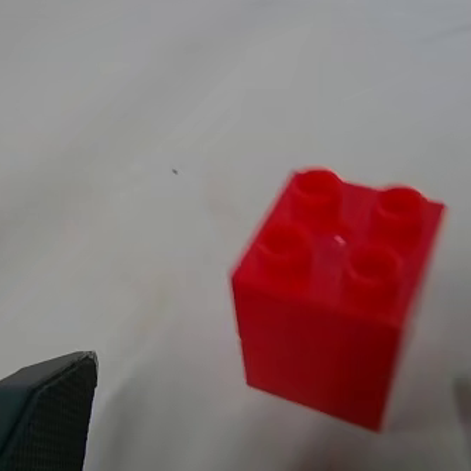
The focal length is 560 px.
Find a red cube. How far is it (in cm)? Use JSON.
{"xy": [339, 294], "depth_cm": 8.9}
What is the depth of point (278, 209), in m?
0.101
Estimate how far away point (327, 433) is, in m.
0.110
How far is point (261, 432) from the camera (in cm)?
11.1
